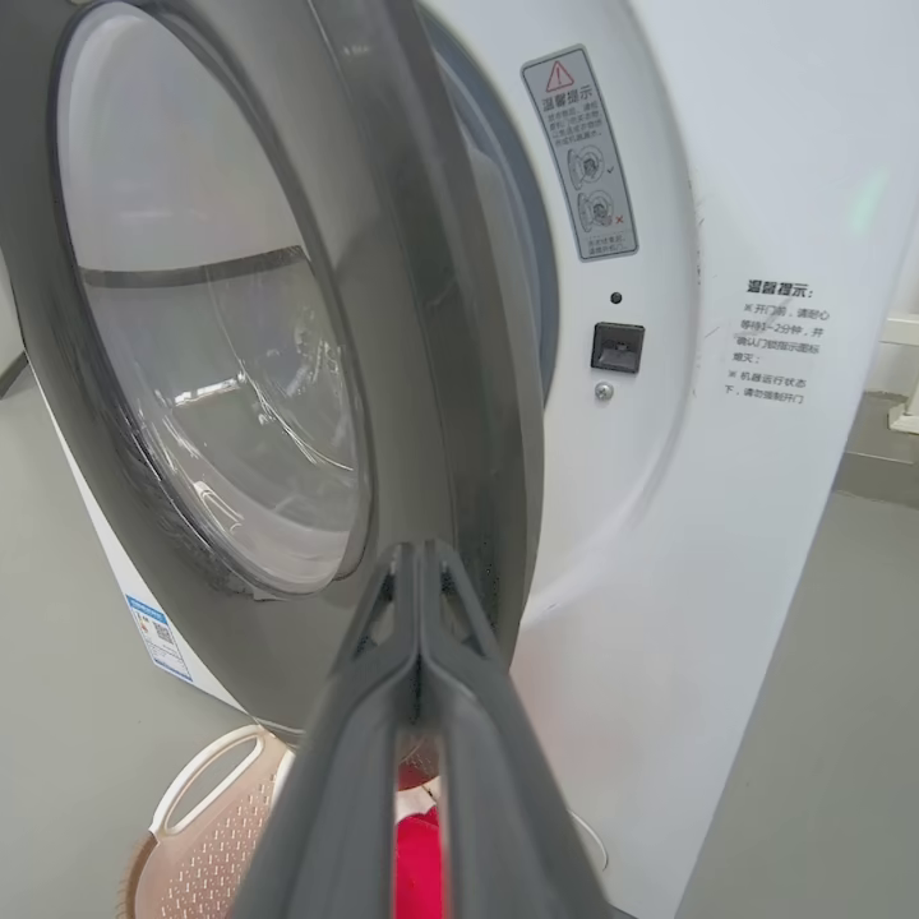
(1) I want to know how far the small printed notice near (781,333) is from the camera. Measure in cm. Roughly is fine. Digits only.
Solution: 24
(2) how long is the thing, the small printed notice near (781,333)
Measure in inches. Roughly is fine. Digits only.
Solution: 2
